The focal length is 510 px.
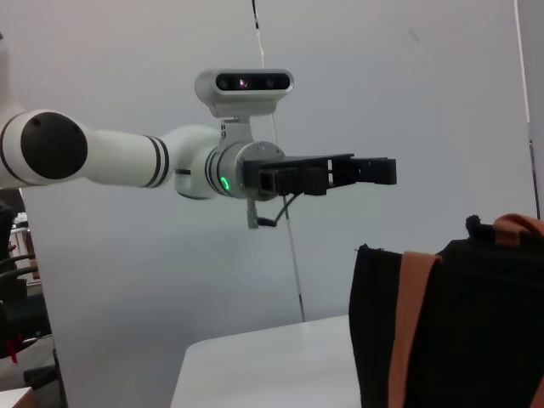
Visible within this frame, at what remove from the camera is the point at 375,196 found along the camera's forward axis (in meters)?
0.840

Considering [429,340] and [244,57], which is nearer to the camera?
[429,340]

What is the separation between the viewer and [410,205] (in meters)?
0.844

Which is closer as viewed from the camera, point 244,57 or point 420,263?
point 420,263

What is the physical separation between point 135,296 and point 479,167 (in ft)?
1.950

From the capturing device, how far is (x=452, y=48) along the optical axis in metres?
0.825

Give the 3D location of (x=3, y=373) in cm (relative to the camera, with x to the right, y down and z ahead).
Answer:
(-158.4, 97.4, 300.0)

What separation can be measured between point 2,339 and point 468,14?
2369mm

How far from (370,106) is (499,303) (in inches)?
22.80

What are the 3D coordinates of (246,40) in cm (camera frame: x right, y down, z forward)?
(-4.8, -25.6, 80.2)

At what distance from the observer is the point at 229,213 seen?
0.825 metres

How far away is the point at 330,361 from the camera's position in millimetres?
659

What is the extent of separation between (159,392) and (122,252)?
0.233m

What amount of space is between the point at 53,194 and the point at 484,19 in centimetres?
72.9

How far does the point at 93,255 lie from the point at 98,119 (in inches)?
8.33

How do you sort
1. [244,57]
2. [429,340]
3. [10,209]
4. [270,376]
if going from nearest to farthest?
[429,340]
[270,376]
[244,57]
[10,209]

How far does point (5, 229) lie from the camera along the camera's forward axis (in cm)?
429.1

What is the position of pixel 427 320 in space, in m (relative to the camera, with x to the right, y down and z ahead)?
(0.093, 0.071, 0.320)

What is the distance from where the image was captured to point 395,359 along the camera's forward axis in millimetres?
334

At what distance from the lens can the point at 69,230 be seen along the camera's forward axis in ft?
2.642

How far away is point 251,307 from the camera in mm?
838

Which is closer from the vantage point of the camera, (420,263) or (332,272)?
(420,263)

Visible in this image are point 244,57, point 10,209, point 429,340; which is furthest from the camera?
point 10,209
